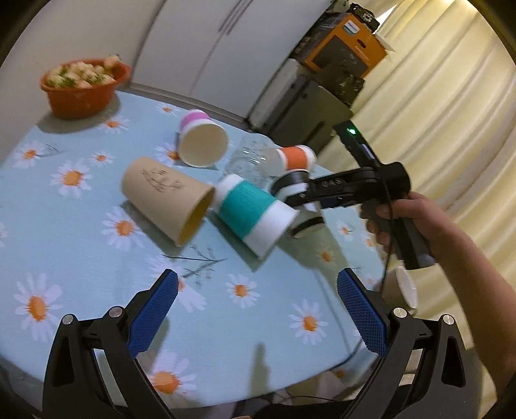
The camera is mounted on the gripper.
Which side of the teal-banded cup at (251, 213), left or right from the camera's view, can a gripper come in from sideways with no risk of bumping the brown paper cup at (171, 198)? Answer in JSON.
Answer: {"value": "right"}
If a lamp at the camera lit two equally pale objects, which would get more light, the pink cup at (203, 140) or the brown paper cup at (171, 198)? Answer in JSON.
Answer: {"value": "the brown paper cup"}
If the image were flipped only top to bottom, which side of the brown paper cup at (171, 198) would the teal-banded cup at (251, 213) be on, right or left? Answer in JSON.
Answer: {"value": "right"}
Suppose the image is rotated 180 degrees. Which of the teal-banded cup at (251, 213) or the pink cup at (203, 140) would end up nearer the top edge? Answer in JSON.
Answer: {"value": "the teal-banded cup"}
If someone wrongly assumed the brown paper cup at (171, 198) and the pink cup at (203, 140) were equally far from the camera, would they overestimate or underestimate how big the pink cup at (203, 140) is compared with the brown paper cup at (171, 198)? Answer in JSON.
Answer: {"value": "underestimate"}
